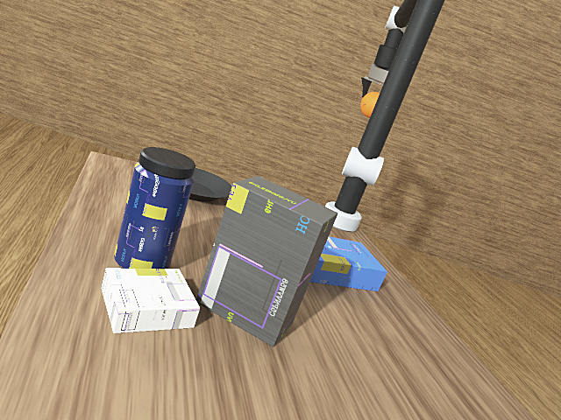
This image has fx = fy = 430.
If I drew a straight line from pixel (192,203) to the box @ (148,299), how long would it be?
It's about 349 millimeters.

How much is the distance from the jar @ (154,209) to pixel (128,206)?
Somewhere around 35 millimeters.

Along the viewing direction, how far away is the box @ (148,299)?
The camera is 423 millimeters from the box @ (148,299).

Compare the depth of the jar @ (154,209) and pixel (192,203); which is closer to the camera?
Going with the jar @ (154,209).

In three-dimensional space, how far apart are pixel (360,403) and pixel (159,199)?
Somewhere around 298 millimeters.

what is distance between pixel (316,251) and pixel (286,242)
35 millimeters or so.

How far off is pixel (159,199) from whoever took this picture?
Roughly 465 millimeters.

Report the depth value at pixel (316,251).
It's 445 millimeters away.

